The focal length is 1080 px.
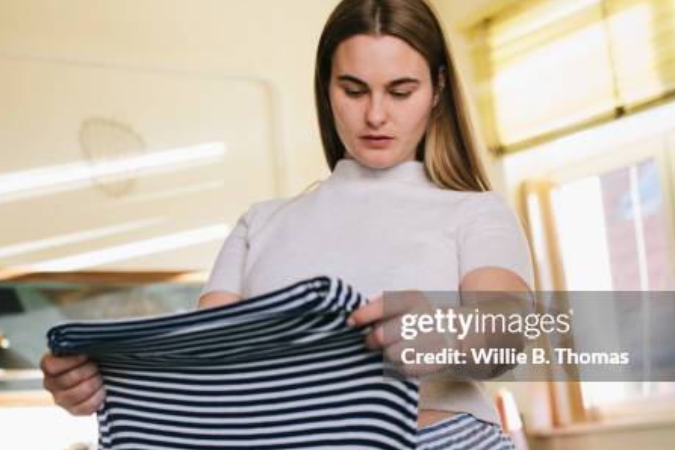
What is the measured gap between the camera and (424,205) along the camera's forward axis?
1085 millimetres

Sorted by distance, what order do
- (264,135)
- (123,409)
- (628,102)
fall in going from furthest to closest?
(264,135), (628,102), (123,409)

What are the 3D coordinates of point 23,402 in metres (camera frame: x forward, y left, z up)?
(4.34, 1.28, -0.72)

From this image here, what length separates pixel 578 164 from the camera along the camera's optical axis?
4.76 m

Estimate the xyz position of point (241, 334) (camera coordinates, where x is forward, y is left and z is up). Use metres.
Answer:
(0.87, 0.08, -0.09)

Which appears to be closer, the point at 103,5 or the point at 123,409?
the point at 123,409

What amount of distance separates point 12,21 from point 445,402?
13.7 ft

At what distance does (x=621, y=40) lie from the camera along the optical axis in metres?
4.40

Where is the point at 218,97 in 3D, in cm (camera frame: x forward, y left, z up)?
(508, 56, 60)

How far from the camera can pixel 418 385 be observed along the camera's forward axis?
90 centimetres

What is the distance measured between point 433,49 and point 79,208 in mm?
3732

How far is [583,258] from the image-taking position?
4664mm

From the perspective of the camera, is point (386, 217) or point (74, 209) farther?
point (74, 209)

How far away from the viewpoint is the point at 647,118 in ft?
14.5

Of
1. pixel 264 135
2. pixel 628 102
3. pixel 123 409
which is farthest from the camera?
pixel 264 135

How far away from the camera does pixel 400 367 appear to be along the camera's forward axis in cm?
85

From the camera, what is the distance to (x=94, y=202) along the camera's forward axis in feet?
15.4

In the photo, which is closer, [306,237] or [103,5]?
[306,237]

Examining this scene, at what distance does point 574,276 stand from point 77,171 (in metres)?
2.21

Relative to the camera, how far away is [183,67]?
16.5ft

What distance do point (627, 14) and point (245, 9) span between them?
184 cm

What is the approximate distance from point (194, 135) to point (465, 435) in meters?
4.14

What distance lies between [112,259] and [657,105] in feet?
7.69
